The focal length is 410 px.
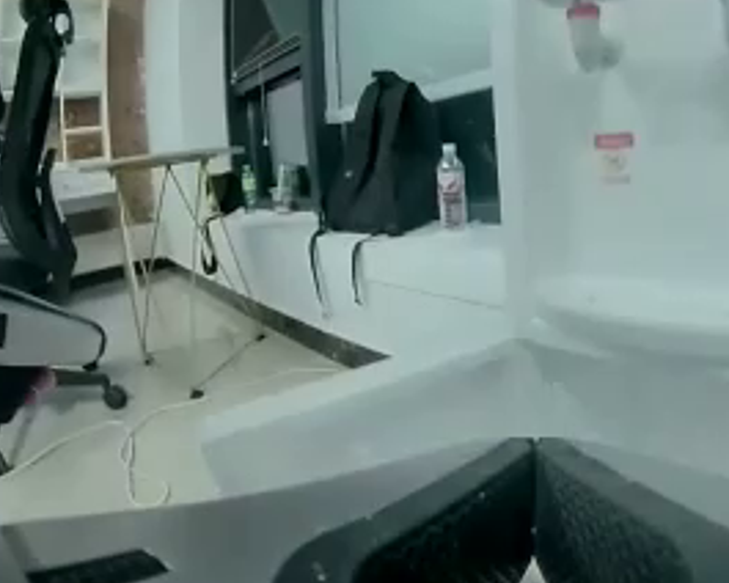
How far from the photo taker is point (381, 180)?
3.660ft

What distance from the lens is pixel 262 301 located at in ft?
5.530

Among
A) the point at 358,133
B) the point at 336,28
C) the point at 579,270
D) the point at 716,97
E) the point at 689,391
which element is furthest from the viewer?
the point at 336,28

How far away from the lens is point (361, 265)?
106.9 centimetres

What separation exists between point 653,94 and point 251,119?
7.820ft

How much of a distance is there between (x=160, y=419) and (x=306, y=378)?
40.6 centimetres

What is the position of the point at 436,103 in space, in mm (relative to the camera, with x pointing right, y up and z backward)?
(192, 579, -1206)

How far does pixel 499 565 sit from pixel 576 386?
0.287m

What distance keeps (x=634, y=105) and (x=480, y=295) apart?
1.799 feet

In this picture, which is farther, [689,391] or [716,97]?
[689,391]

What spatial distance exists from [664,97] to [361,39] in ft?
4.693

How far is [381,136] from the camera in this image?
3.844 ft

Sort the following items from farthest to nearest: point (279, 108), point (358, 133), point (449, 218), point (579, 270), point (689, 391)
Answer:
point (279, 108) > point (358, 133) > point (449, 218) > point (579, 270) > point (689, 391)

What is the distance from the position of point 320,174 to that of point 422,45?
64.8 cm

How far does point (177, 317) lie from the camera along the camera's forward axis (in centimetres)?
201.6

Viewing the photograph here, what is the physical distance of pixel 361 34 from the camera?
140.0 centimetres

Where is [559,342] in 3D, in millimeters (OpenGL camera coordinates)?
(163, -48, -332)

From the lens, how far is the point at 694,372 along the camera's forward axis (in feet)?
0.806

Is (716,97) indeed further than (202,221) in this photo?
No

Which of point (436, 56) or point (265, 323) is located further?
point (265, 323)

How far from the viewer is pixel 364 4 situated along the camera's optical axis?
1347mm

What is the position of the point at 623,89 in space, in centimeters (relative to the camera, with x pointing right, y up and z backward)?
(18.8, 15.7, -25.1)

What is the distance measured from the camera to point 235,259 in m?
1.857
